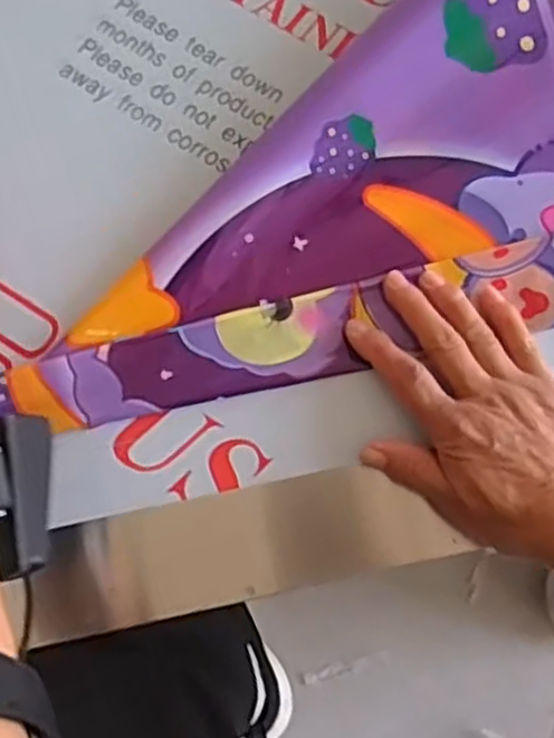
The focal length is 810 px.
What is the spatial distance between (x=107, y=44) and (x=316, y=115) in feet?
0.464

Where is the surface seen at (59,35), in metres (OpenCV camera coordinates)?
(-0.134, -0.207, 0.490)

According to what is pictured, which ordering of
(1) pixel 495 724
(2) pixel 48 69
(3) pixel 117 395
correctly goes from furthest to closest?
(1) pixel 495 724 → (2) pixel 48 69 → (3) pixel 117 395

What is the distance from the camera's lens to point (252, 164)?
1.509 feet

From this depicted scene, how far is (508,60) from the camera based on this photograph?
47.4cm

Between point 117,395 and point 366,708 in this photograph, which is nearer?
point 117,395

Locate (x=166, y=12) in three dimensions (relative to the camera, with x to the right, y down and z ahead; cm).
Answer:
(-6.9, -22.3, 49.3)

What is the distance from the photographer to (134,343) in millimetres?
449

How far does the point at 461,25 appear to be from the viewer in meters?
0.460

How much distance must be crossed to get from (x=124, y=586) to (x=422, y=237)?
296mm

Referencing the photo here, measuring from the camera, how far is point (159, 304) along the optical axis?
45.2 cm

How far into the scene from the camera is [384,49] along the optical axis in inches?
18.00

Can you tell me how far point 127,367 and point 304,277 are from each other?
0.361ft

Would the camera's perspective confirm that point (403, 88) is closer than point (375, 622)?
Yes

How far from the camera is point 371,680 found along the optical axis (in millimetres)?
849

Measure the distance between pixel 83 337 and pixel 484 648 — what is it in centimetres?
58.8

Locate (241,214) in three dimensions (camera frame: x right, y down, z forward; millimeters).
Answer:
(-20, -88, 457)

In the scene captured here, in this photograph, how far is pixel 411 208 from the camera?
0.466 metres

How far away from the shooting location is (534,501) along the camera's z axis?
40.1cm

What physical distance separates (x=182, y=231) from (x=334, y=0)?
0.601ft

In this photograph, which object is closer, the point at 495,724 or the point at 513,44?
the point at 513,44

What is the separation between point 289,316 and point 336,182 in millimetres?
84

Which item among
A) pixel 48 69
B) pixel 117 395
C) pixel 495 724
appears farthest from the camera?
pixel 495 724
